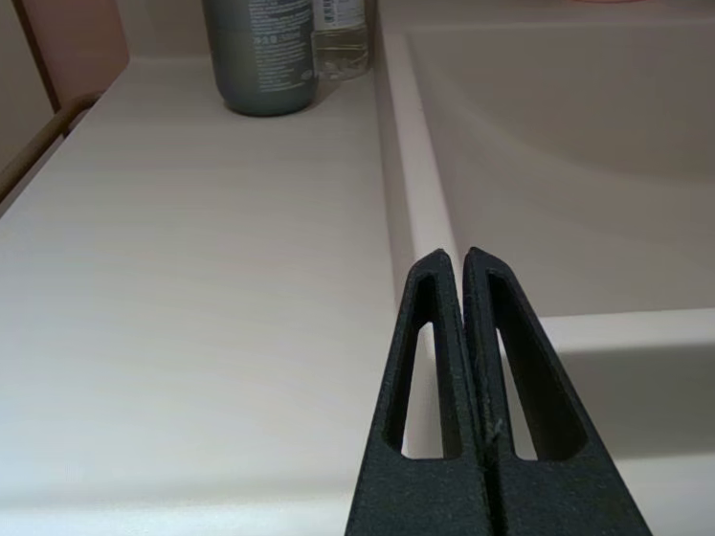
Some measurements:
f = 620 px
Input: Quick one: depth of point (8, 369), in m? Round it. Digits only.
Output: 0.27
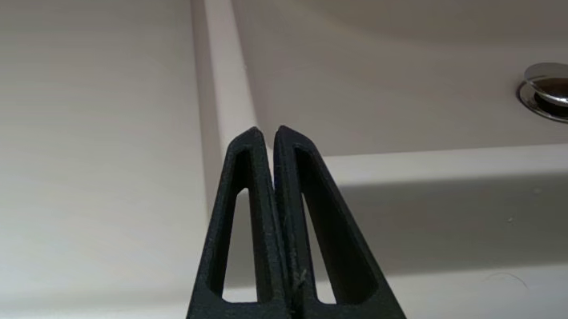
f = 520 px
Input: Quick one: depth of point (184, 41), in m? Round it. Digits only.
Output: 0.38
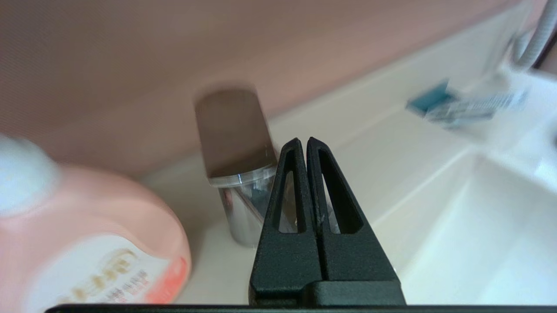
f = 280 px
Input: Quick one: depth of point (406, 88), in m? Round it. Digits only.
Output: 0.44
